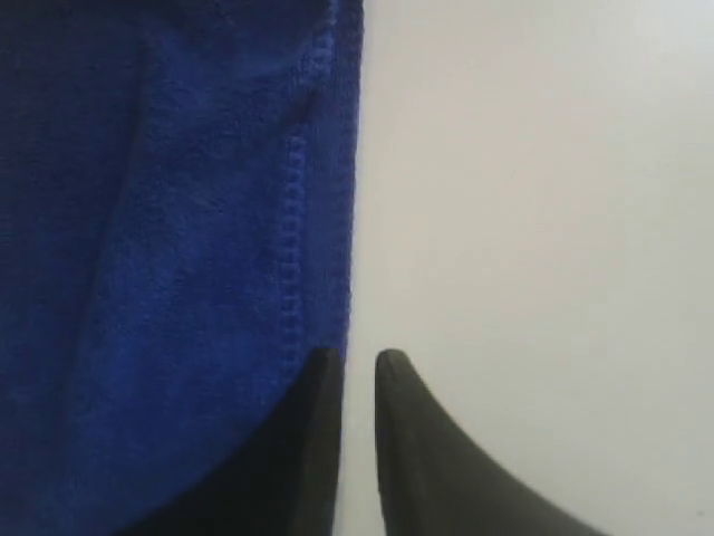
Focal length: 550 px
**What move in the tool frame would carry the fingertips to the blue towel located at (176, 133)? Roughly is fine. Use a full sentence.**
In the end effector's own frame, reaching the blue towel located at (176, 133) takes a move of 5 cm left, 5 cm up and 6 cm forward.

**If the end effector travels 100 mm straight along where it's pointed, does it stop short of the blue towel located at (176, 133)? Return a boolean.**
false

